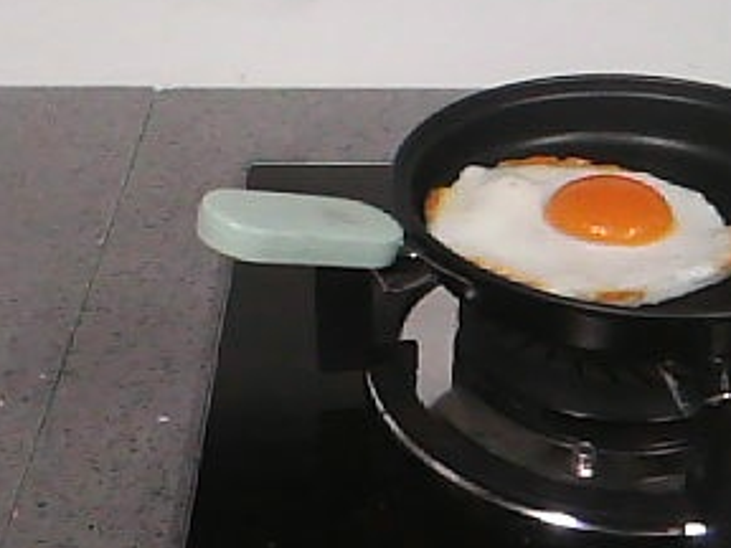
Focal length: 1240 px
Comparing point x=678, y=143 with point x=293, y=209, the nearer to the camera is point x=293, y=209.
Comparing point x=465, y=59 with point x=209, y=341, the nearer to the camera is point x=209, y=341.
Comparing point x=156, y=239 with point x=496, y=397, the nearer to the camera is point x=496, y=397.
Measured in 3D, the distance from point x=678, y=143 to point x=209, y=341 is twenty centimetres.
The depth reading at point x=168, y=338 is fifty centimetres.
